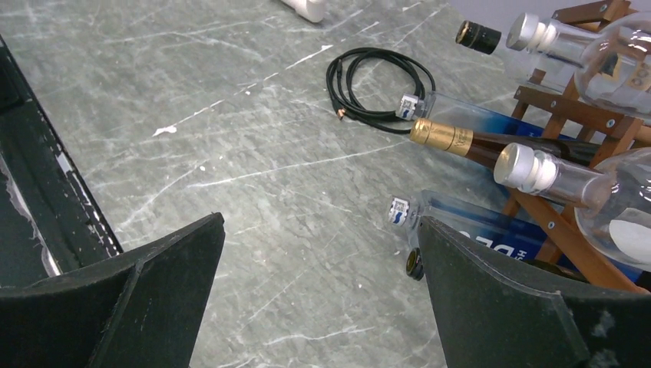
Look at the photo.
In the pointing direction, the distance still to close between the jaws and the silver cap at (516,161) is 8.6 cm.
In the gripper's forward direction, the gap from the tips to the wine rack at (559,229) measures 8.4 cm.
In this image, the wine rack sits on the gripper's right.
